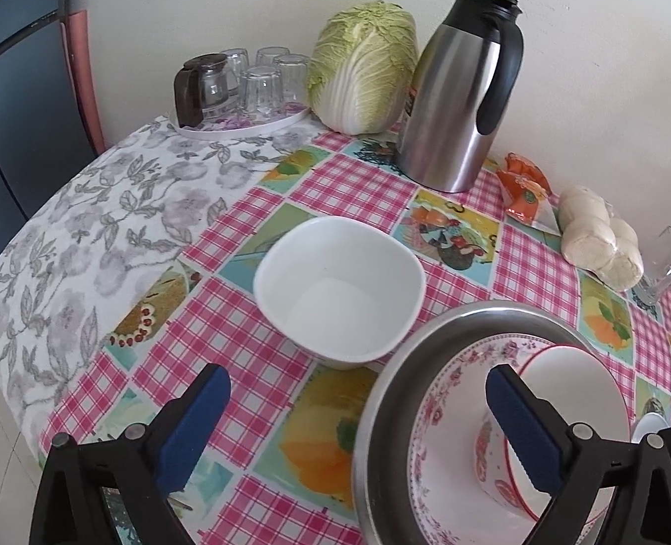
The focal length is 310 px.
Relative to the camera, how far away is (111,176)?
0.36 metres

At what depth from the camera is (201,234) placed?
303mm

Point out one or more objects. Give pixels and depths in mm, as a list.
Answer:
- square white bowl (343,286): 274 mm
- steel thermos jug (457,92): 283 mm
- basin (383,410): 160 mm
- cabbage (363,67): 325 mm

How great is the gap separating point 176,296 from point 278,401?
0.444 ft

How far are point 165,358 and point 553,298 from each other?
403 mm

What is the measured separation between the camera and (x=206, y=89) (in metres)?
0.42

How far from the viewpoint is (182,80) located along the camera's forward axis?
1.163 ft

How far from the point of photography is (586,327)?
266 mm

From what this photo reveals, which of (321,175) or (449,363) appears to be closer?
(449,363)

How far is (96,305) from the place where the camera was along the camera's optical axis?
0.785 feet

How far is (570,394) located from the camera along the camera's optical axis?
0.513 feet

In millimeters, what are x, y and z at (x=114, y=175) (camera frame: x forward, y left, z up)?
(361, 341, 149)

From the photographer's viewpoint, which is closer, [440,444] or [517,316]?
[440,444]

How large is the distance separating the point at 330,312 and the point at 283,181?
0.18 metres

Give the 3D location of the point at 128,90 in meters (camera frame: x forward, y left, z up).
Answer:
(0.777, 0.772, 0.664)

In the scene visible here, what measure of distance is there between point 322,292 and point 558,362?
197 millimetres

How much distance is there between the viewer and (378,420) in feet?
0.51

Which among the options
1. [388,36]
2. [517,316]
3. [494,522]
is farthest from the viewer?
[388,36]
